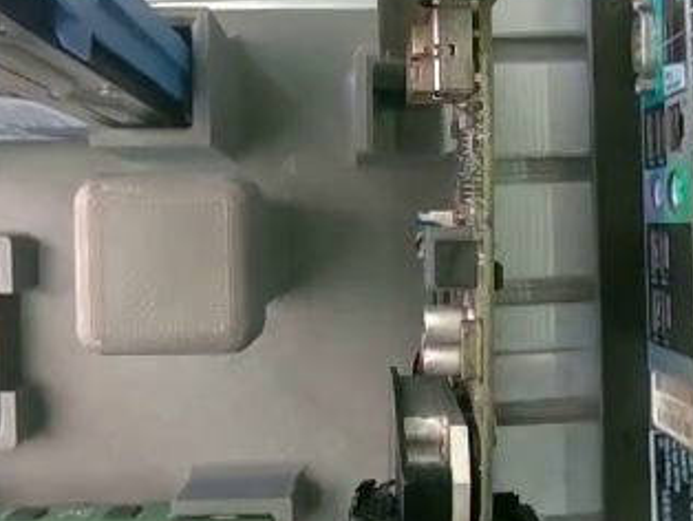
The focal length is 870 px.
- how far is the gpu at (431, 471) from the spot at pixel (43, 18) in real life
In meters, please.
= 0.096
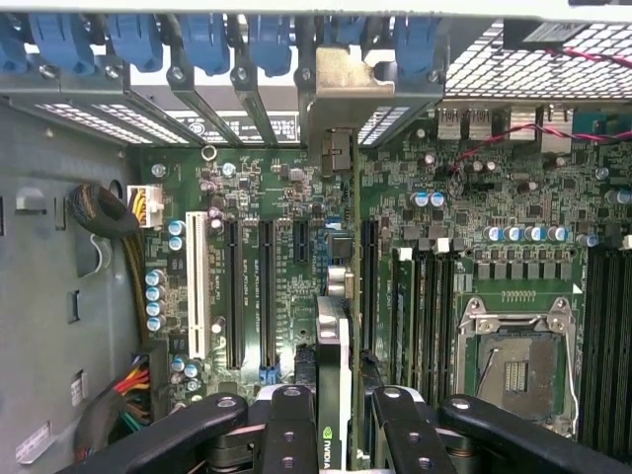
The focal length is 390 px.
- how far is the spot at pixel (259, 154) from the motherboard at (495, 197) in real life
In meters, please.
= 0.146
